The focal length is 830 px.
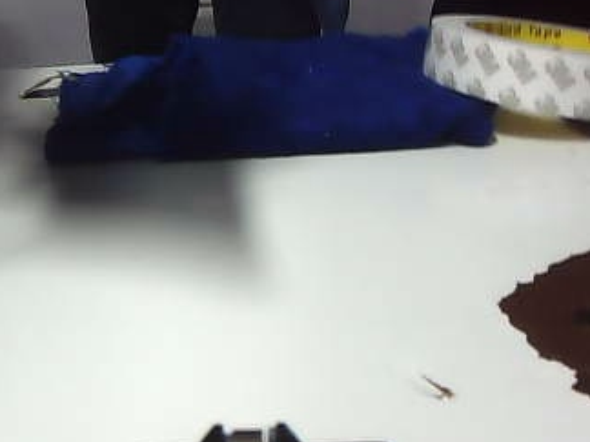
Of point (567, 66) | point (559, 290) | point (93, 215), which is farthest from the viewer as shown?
point (567, 66)

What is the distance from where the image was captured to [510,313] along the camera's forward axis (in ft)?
0.80

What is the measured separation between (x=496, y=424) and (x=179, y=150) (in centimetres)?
21.2

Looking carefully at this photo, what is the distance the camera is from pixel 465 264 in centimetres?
27.2

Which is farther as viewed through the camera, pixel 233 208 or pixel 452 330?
pixel 233 208

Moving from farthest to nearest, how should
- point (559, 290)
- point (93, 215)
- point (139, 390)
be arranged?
point (93, 215)
point (559, 290)
point (139, 390)

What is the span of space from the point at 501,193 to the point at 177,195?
12.6 cm

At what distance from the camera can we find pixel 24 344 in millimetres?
230

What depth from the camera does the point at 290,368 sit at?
0.22 meters

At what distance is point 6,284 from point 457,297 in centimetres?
14.3

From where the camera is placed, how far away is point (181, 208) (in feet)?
1.04

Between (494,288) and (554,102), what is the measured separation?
5.62 inches

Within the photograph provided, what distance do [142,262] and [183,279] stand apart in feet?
0.06

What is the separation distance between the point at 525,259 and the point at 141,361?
0.13m

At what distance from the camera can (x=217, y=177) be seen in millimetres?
348

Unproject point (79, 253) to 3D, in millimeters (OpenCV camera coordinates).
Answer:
(-75, 11, 284)

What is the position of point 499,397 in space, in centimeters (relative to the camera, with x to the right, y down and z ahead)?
(5.0, 4.4, 20.9)

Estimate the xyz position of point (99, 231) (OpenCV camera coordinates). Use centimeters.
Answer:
(-7.2, 0.4, 30.0)

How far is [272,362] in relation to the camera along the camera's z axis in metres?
0.22

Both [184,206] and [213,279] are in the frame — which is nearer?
[213,279]

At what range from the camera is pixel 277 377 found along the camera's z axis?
215 mm

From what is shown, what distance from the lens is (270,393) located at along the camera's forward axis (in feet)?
0.68

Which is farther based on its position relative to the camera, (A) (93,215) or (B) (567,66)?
(B) (567,66)
